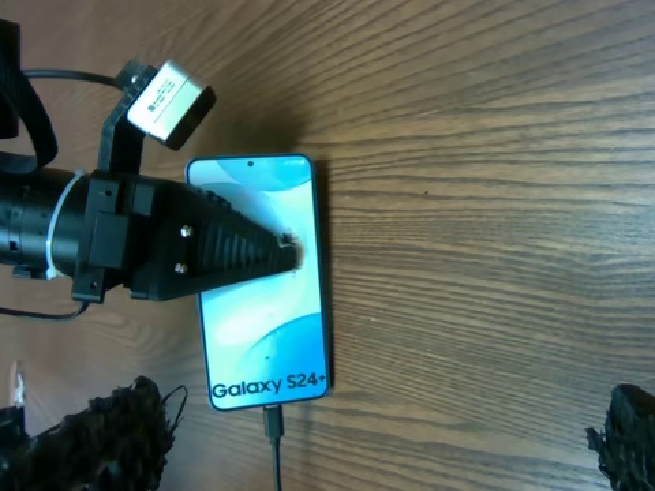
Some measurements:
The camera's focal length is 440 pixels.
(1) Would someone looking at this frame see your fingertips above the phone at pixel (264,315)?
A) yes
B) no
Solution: B) no
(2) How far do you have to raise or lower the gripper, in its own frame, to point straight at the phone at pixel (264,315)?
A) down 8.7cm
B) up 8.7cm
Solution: A) down 8.7cm
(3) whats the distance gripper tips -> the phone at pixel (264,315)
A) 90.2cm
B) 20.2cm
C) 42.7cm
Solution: B) 20.2cm
